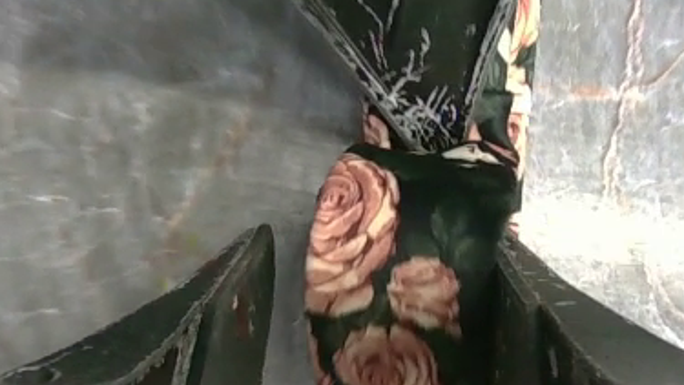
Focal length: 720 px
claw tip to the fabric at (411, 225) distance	12 mm
